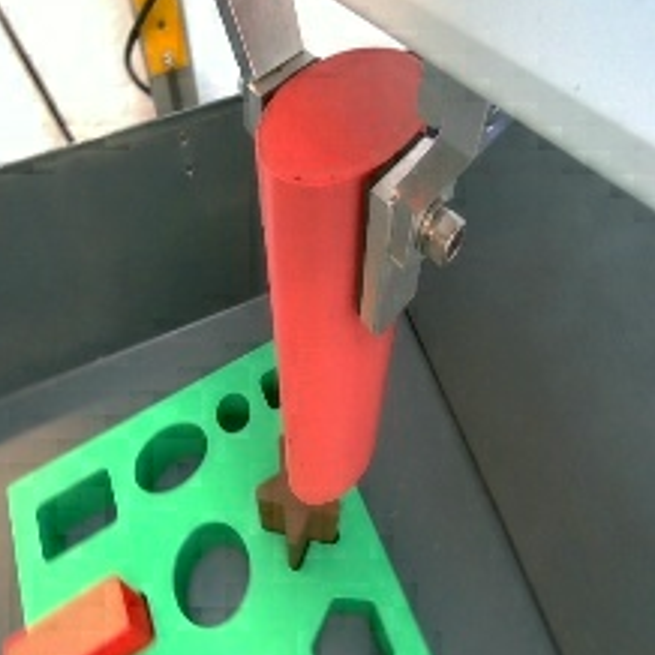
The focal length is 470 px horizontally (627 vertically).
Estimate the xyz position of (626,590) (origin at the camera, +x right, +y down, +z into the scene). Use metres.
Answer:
(0.206, 0.136, 0.324)

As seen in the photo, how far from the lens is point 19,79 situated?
390mm

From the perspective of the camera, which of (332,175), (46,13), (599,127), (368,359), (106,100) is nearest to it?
(599,127)

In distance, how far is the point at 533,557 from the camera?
1.205ft

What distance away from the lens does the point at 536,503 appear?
0.370 metres

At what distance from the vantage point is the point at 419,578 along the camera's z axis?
37.0 cm

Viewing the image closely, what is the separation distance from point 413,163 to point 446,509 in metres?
0.326

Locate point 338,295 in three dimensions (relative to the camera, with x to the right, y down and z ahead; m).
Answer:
(0.003, -0.007, 0.140)

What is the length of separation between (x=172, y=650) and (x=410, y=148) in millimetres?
285

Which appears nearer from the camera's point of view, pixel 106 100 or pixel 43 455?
pixel 43 455

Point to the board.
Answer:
(196, 455)

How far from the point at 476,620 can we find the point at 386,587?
9.3 cm

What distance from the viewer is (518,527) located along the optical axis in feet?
1.240

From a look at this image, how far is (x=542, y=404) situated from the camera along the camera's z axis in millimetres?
376

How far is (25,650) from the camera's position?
0.803ft

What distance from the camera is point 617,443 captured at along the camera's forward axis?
338 mm

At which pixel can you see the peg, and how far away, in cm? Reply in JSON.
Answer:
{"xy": [329, 353], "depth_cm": 15.6}

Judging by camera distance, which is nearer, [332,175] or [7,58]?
[332,175]
